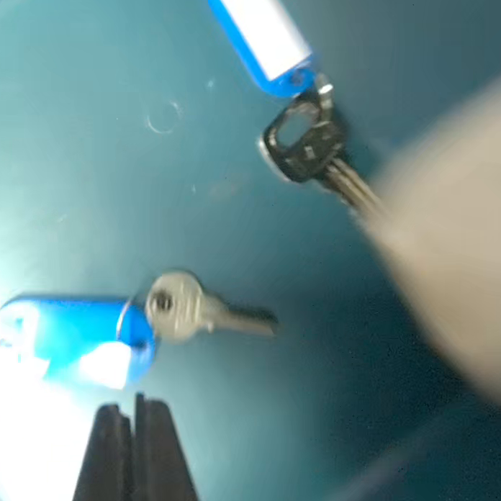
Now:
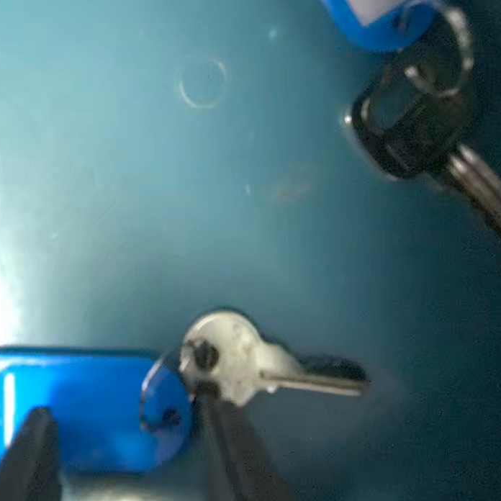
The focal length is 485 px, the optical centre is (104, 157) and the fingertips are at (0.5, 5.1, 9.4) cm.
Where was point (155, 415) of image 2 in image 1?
[129, 340]
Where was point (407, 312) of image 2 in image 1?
[298, 285]
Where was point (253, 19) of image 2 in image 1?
[198, 74]
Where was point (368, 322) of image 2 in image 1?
[276, 285]
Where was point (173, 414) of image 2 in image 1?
[141, 343]
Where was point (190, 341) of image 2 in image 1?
[154, 291]
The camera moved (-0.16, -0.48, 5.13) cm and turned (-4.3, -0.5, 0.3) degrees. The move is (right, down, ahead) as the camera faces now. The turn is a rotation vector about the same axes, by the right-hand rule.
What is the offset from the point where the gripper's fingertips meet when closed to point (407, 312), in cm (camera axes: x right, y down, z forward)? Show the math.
Same point in image 1: (298, 285)
Lens distortion: small
With the camera's turn undone = (298, 285) rotated by (4.3, 0.5, -0.3) degrees = (300, 246)
Disparity in x = 300 - 407 = -107 px
Pixels from centre = 300 - 104 = 196 px
Depth = (focal length * move right - pixels from centre * move ahead) / disparity = (485 * (-0.16) - 196 * 5.13) / (-107) = (-77.6 - 1005.48) / (-107) = -1083.08 / (-107) = 10.1 cm
Right of the camera ~ 6.3 cm
Down from the camera ~ 3.1 cm
Offset = (right, down, depth) - fingertips = (6.3, 3.1, 10.1) - (0.5, 5.1, 9.4) = (5.8, -2.0, 0.7) cm
If I closed now, would that point be between the fingertips? no
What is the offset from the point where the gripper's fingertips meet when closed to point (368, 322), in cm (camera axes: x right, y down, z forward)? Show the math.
Same point in image 1: (276, 285)
Lens distortion: small
With the camera's turn undone = (276, 285) rotated by (4.3, 0.5, -0.3) degrees = (278, 246)
Disparity in x = 278 - 368 = -90 px
Pixels from centre = 278 - 104 = 174 px
Depth = (focal length * move right - pixels from centre * move ahead) / disparity = (485 * (-0.16) - 174 * 5.13) / (-90) = (-77.6 - 892.62) / (-90) = -970.22 / (-90) = 10.8 cm
Right of the camera ~ 5.9 cm
Down from the camera ~ 3.4 cm
Offset = (right, down, depth) - fingertips = (5.9, 3.4, 10.8) - (0.5, 5.1, 9.4) = (5.4, -1.7, 1.4) cm
If I closed now, would that point be between the fingertips? no
